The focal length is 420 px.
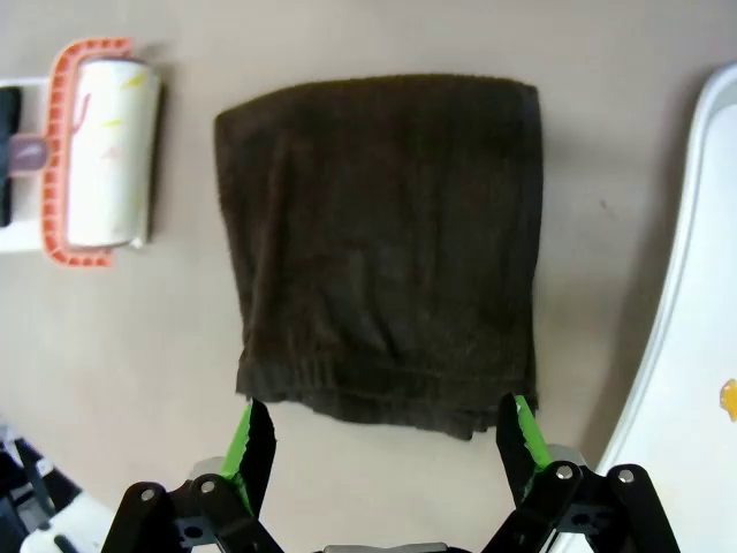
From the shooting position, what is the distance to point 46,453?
40.9cm

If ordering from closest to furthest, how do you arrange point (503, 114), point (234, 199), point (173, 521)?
point (173, 521), point (503, 114), point (234, 199)

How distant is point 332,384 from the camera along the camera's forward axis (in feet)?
0.691

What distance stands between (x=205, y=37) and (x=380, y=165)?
0.461 ft

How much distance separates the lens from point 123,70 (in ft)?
0.585

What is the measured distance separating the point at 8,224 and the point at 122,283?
0.099 metres

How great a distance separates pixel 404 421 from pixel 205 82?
8.64 inches

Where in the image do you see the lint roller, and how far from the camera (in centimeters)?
(105, 151), 18.8 centimeters

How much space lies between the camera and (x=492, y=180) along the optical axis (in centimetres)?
17.0

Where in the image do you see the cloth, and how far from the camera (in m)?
[380, 230], 0.192 m

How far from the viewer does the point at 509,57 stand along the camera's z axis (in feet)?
0.532

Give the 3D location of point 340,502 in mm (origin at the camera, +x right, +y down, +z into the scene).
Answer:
(-18, 140, 247)

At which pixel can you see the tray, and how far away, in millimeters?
(691, 289), 153 millimeters

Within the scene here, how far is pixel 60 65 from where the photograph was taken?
17.1 centimetres

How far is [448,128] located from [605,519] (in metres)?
0.156

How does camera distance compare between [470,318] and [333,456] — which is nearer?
[470,318]

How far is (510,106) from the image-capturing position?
0.159 m

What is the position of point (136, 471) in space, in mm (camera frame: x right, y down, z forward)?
(-216, 173, 324)

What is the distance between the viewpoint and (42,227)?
0.193 meters

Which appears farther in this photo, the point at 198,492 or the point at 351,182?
the point at 351,182
